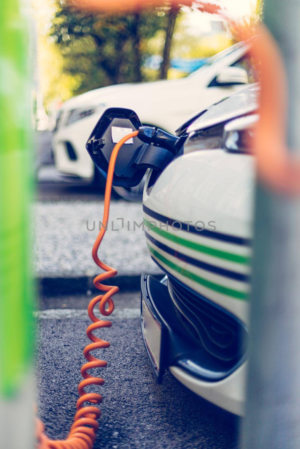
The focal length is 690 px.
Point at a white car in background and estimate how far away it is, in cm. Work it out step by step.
Location: (147, 105)
Edges: (53, 144), (248, 64)
Size in pixels = sqrt((248 - 53)**2 + (144 - 64)**2) = 211 px
Real size ~ 133.8 cm
Depth = focal length * real size / size in pixels = 690 * 133.8 / 211 = 437.5 cm
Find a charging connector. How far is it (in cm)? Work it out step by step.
Location: (158, 138)
Edges: (138, 130), (175, 145)
Size in pixels = sqrt((175 - 138)**2 + (145 - 130)**2) = 40 px
Real size ~ 11.5 cm
Depth = focal length * real size / size in pixels = 690 * 11.5 / 40 = 198.4 cm
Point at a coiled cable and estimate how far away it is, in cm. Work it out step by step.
Location: (92, 412)
Edges: (74, 448), (125, 135)
Size in pixels = sqrt((125 - 74)**2 + (448 - 135)**2) = 317 px
Real size ~ 88.6 cm
Depth = focal length * real size / size in pixels = 690 * 88.6 / 317 = 192.9 cm
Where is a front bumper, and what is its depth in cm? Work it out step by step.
Location: (185, 351)
Edges: (141, 280), (240, 415)
Size in pixels = sqrt((240 - 141)**2 + (415 - 280)**2) = 167 px
Real size ~ 43.1 cm
Depth = focal length * real size / size in pixels = 690 * 43.1 / 167 = 178.1 cm
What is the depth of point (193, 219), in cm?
173.2
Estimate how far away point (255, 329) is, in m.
1.288
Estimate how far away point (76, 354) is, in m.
2.326
